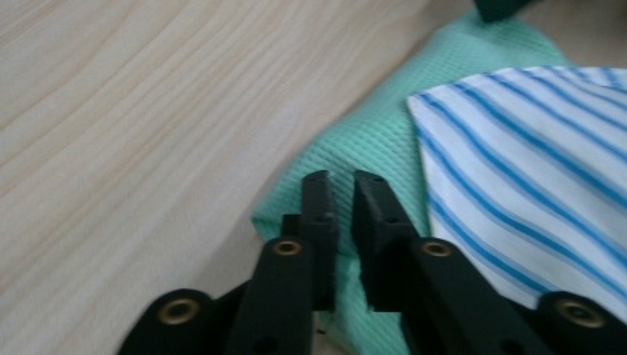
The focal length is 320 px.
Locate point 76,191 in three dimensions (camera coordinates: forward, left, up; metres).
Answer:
(0.123, 0.092, -0.005)

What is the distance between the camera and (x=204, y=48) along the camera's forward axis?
15.3 centimetres

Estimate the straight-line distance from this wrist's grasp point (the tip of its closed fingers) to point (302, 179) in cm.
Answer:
2.2

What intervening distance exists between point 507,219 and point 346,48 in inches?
4.27

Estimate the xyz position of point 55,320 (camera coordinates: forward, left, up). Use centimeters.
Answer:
(10.7, 8.7, -4.8)

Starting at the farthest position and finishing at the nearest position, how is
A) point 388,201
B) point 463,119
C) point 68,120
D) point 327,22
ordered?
point 327,22, point 68,120, point 463,119, point 388,201

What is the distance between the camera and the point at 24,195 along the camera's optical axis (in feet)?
0.40

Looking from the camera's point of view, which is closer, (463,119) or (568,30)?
(463,119)

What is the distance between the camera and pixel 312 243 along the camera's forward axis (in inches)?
2.93

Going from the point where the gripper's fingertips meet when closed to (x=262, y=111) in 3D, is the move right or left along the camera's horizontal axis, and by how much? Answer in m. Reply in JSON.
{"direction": "left", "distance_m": 0.032}

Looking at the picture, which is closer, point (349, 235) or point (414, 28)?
point (349, 235)

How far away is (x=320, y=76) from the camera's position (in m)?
0.15

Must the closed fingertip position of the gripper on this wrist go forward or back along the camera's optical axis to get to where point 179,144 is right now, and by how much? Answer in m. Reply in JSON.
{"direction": "forward", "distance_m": 0.020}

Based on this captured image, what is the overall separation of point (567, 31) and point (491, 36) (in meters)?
0.07

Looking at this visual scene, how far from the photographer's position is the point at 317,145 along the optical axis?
0.10 m

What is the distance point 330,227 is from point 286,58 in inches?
4.22

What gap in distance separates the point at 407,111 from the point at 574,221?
0.06 meters

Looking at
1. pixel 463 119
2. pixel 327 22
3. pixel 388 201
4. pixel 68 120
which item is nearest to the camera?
pixel 388 201

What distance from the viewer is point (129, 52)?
14.8 centimetres

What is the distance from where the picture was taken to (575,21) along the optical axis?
18.4 centimetres

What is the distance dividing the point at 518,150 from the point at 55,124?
178mm

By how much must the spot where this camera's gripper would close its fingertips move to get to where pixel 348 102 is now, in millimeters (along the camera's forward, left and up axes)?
(35, -6, 42)

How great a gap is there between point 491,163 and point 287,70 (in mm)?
97

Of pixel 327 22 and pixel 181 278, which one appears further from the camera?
pixel 327 22

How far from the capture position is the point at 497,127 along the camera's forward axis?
0.358 feet

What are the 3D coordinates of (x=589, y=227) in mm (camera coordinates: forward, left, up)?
(98, -85, -15)

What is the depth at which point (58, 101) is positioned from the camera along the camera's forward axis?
136 millimetres
